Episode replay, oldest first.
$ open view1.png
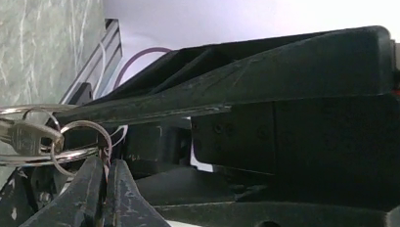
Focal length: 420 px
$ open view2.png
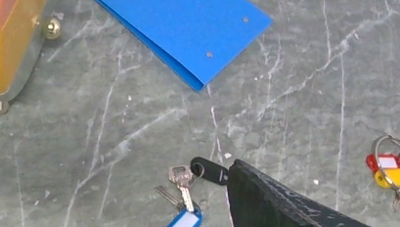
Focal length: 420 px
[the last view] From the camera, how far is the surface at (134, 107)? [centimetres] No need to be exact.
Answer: 47cm
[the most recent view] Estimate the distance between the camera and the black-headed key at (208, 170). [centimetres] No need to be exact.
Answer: 47cm
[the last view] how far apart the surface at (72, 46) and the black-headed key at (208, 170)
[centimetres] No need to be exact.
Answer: 21cm
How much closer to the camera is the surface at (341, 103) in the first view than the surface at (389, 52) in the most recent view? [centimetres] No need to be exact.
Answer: 51cm
